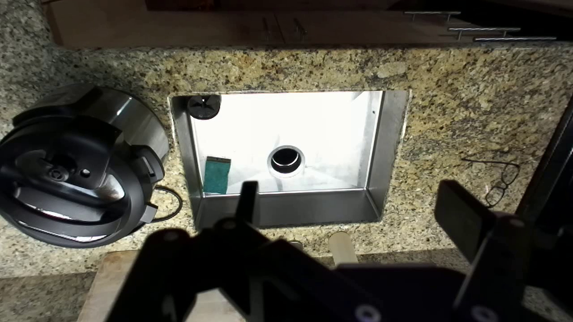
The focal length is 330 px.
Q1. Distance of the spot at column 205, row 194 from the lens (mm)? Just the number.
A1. 964

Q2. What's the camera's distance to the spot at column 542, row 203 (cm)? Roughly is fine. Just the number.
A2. 87

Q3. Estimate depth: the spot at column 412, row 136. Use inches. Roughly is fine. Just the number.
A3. 31

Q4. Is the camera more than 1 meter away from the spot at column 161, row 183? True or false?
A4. False

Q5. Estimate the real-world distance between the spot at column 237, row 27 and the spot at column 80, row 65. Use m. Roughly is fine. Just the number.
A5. 0.37

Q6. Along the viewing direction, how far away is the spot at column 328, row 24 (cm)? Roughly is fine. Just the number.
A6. 90

